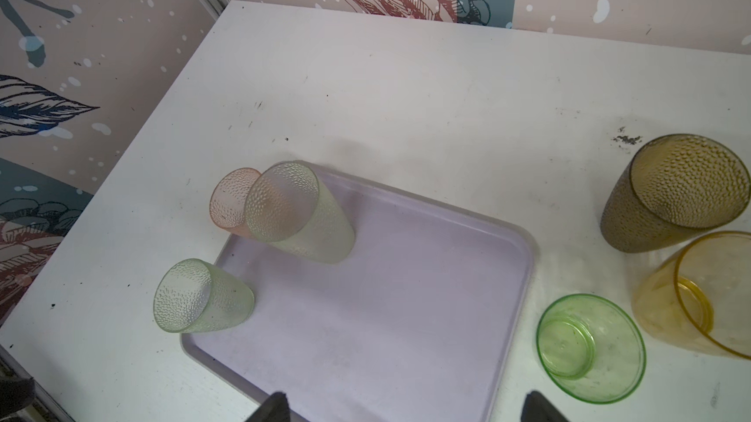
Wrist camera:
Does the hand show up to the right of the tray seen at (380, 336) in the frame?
Yes.
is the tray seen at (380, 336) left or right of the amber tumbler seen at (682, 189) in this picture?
left
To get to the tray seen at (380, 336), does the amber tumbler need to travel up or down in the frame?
down
